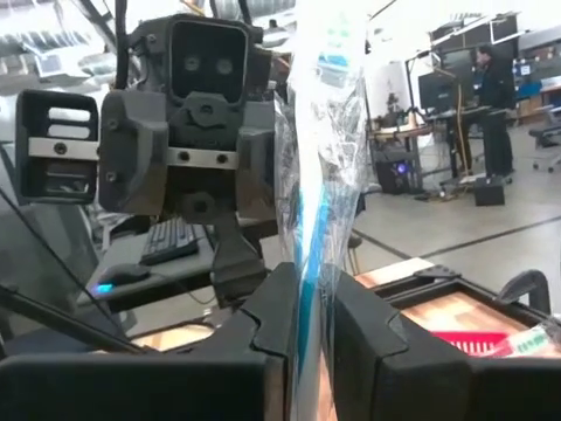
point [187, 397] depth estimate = 1.4 inches.
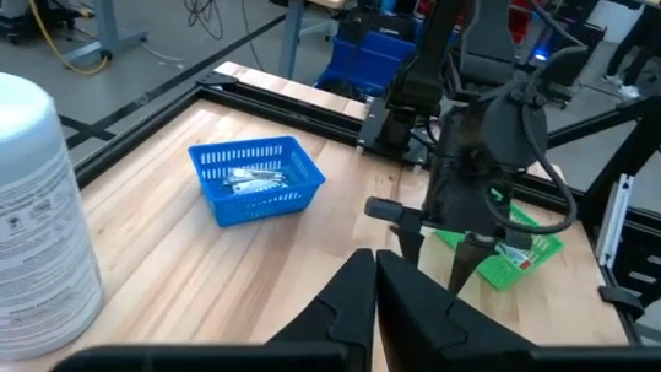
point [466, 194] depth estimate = 15.2 inches.
